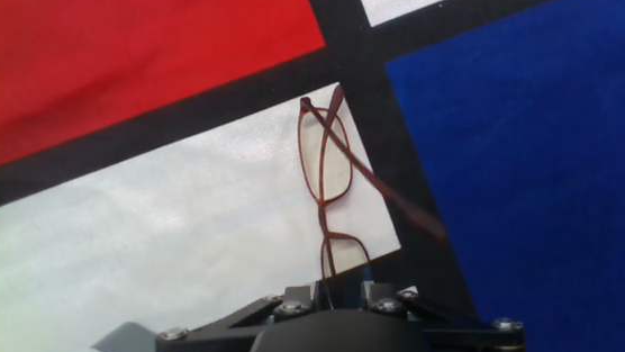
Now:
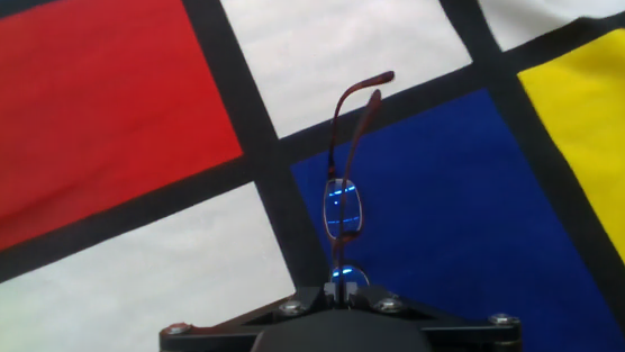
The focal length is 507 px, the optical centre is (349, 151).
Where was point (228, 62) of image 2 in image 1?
out of view
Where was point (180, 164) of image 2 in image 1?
[247, 53]
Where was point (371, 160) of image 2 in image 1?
[489, 61]
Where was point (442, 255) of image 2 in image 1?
[563, 190]
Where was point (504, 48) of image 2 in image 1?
out of view
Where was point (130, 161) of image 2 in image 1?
[185, 44]
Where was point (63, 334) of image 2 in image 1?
[127, 251]
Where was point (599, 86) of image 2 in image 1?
out of view
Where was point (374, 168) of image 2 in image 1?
[492, 72]
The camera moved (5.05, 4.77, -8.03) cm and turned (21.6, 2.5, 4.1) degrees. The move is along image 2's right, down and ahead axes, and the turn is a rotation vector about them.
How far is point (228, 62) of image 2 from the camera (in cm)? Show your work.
In image 1: out of view, so can't triangulate
Depth ≈ 39.6 cm
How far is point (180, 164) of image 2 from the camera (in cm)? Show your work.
In image 1: (247, 53)
Lens distortion: small
Without the rotation = (247, 53) rotated by (-21.6, -2.5, -4.1) degrees = (223, 255)
Parallax in y = 255 - 164 = 91 px
Pixels from centre = 255 - 151 = 104 px
Depth = (focal length × move down - pixels from centre × move ahead) / parallax = (507 × 4.77 - 104 × (-8.03)) / 91 = (2418.39 - (-835.12)) / 91 = 3253.51 / 91 = 35.8 cm
